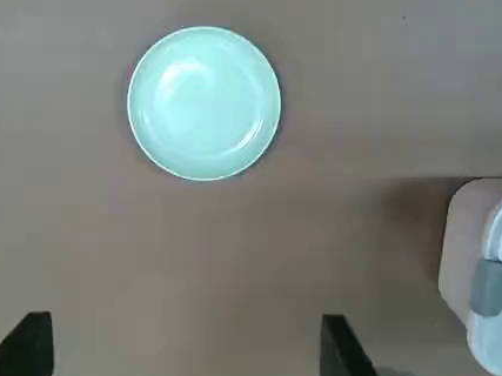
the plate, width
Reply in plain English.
Probably around 7.9 in.

